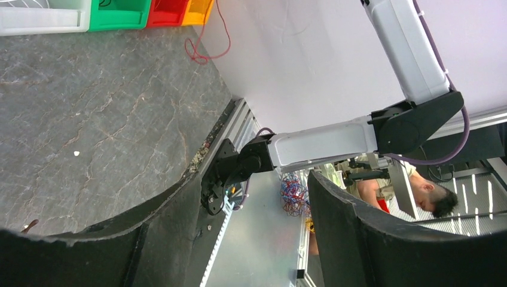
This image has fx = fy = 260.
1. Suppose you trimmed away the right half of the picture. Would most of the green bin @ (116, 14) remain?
yes
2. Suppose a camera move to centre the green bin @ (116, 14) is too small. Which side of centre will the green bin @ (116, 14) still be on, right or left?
left
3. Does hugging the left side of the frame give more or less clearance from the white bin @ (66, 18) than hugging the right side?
less
